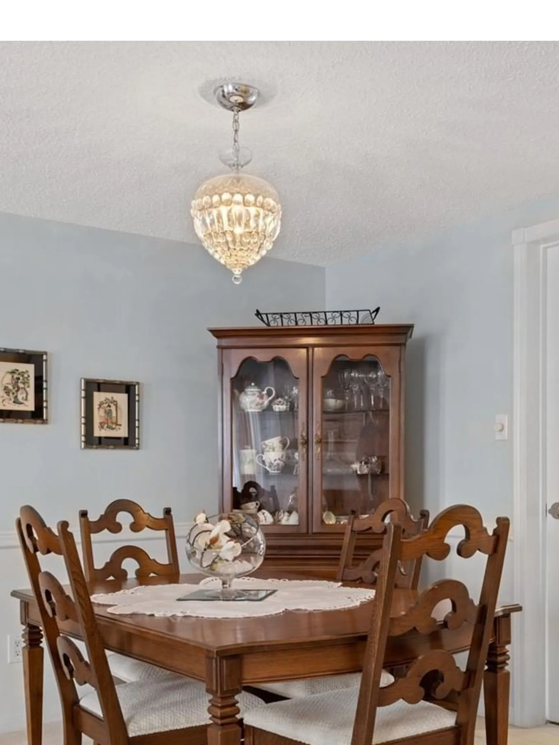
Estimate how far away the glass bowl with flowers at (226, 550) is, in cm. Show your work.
Edge pixels: (178, 597), (267, 597)
Real size ≈ 25.8 cm
Apparent size = 267 - 178 = 89 px
Focal length ≈ 890 px
Depth = focal length × real size / apparent size = 890 × 25.8 / 89 = 258.0 cm
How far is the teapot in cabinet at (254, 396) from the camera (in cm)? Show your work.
Edge pixels: (237, 397), (275, 397)
Real size ≈ 18.1 cm
Apparent size = 275 - 237 = 38 px
Depth = focal length × real size / apparent size = 890 × 18.1 / 38 = 423.9 cm
